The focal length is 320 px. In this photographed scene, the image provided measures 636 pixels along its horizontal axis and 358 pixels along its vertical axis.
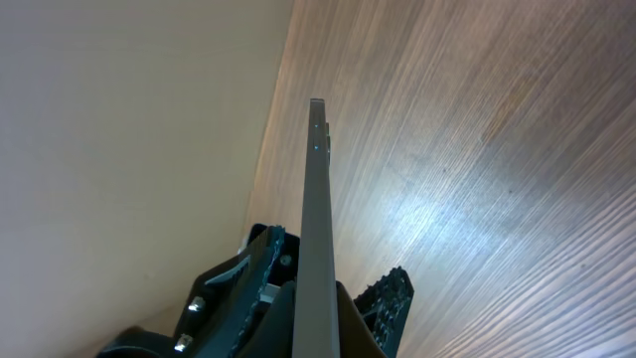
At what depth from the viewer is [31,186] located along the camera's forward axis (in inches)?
17.53

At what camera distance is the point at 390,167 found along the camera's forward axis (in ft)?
1.594

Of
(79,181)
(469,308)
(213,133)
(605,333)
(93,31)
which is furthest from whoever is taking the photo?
(213,133)

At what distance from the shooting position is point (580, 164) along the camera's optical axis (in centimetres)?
32.1

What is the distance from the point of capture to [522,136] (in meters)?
0.352

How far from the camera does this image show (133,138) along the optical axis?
0.505 meters

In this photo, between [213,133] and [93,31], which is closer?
[93,31]

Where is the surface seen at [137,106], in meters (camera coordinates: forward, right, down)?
(0.479, -0.265, -0.107)

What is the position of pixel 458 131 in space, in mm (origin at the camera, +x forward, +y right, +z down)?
(401, 179, -58)

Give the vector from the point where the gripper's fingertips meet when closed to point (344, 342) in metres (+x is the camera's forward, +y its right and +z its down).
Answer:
(-0.032, 0.006, -0.003)

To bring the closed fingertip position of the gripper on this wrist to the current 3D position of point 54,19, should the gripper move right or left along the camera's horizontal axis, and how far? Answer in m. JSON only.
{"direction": "left", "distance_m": 0.292}

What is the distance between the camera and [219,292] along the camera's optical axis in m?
0.166

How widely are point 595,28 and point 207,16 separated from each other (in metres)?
0.461

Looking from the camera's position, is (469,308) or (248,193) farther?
(248,193)

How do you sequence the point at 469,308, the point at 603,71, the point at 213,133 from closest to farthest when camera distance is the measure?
the point at 603,71
the point at 469,308
the point at 213,133

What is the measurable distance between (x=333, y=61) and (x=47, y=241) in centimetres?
54.0

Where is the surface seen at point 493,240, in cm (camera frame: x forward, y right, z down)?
(40.0, 22.3, 7.7)

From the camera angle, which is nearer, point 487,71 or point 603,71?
point 603,71

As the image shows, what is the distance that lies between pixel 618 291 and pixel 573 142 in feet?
0.516

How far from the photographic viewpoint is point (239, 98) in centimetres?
60.0

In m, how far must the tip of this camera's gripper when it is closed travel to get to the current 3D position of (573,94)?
0.355

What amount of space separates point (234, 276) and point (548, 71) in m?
0.358

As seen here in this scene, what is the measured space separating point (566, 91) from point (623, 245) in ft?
0.523

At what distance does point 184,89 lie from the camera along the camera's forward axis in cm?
51.3

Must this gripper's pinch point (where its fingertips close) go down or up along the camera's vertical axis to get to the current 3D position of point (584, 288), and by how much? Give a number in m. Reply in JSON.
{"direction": "down", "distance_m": 0.084}

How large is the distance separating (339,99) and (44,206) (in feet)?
1.560

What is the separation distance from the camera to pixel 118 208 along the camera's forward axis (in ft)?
1.847
